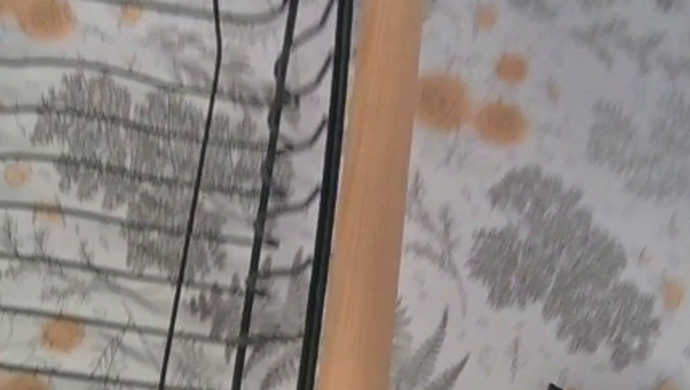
[INFO] viewer distance to the wooden handle seen at [360, 259]: 184 millimetres
[INFO] viewer distance to the spot at pixel [304, 244]: 386 millimetres
[INFO] viewer distance to the spot at pixel [92, 204]: 375 millimetres
[INFO] viewer distance to the spot at pixel [442, 132]: 419 millimetres
